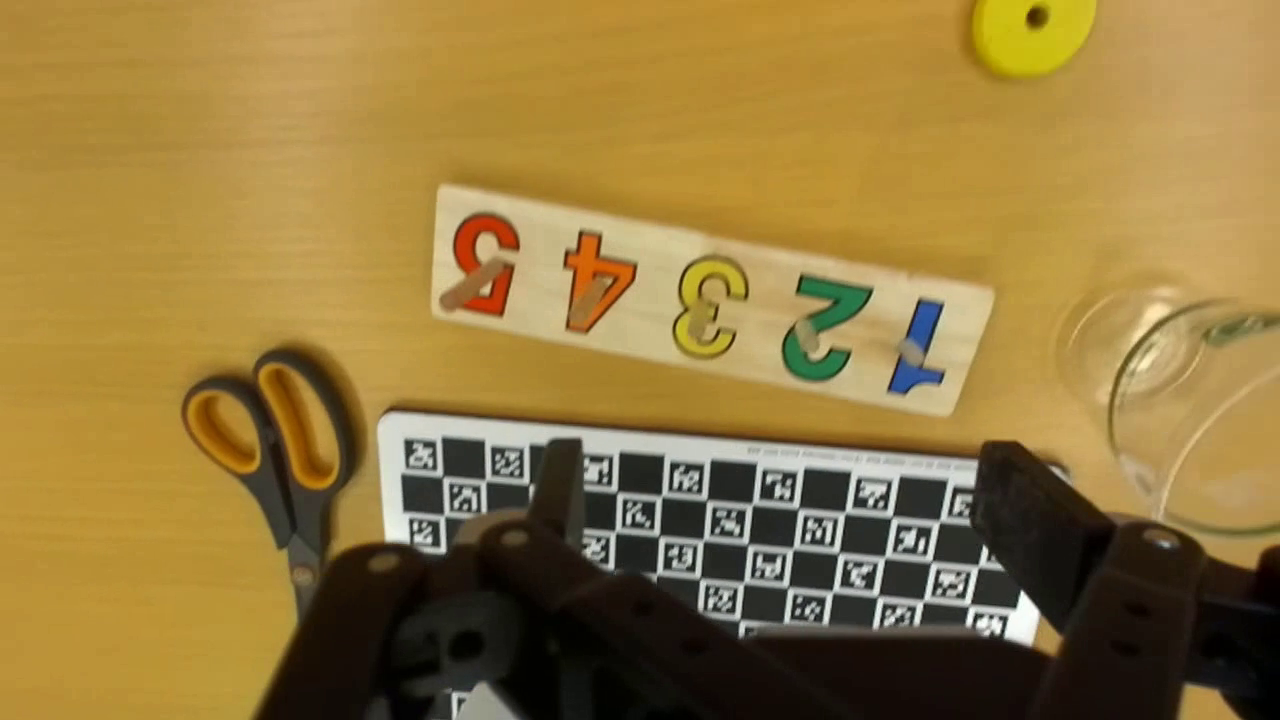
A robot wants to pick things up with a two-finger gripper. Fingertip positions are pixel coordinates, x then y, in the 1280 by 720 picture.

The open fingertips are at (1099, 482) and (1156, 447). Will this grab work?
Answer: Yes

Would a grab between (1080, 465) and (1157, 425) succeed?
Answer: Yes

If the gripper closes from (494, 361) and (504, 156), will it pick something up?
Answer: No

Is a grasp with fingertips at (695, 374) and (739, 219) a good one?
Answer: Yes

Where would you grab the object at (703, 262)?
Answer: [[683, 383], [720, 204]]

